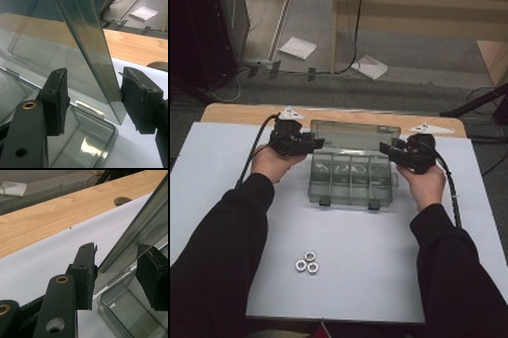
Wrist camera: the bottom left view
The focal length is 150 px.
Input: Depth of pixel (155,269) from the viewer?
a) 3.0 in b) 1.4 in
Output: a) 3.0 in
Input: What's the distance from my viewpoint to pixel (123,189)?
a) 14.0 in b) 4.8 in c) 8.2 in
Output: a) 14.0 in
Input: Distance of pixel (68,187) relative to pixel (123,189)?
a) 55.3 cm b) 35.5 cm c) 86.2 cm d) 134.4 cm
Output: d) 134.4 cm
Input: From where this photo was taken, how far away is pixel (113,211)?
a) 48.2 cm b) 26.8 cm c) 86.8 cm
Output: b) 26.8 cm
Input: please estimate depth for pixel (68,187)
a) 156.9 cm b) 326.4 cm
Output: a) 156.9 cm
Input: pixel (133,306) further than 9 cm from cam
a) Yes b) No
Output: a) Yes
